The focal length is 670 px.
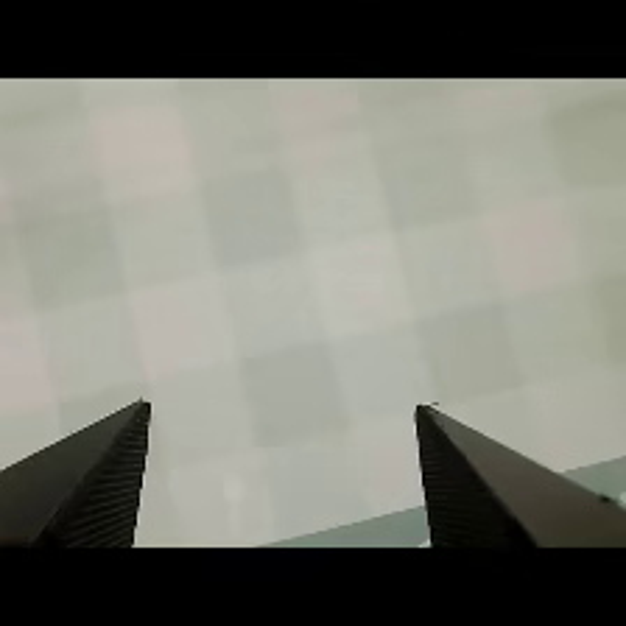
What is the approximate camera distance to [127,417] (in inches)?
4.32

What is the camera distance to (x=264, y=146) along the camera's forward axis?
0.969 feet

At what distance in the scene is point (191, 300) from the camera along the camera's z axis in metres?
0.290

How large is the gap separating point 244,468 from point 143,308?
81 mm

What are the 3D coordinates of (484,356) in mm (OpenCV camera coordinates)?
(84, 14, 293)

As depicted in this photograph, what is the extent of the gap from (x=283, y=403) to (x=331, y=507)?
0.159 ft

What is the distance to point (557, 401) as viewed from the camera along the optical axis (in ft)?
0.960

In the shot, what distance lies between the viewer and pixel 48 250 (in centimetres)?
29.0

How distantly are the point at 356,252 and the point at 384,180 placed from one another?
35mm

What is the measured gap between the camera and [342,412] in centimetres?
28.9

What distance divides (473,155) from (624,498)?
164 millimetres

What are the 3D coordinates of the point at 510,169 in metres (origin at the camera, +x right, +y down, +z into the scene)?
(0.097, -0.069, 0.298)

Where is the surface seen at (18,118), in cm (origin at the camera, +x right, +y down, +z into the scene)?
(-11.9, -8.9, 29.1)

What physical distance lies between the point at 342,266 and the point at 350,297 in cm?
1.4

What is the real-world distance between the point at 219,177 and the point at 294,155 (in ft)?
0.114

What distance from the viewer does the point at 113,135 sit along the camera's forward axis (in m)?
0.293

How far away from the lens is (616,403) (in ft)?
0.963

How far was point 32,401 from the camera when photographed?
287 millimetres
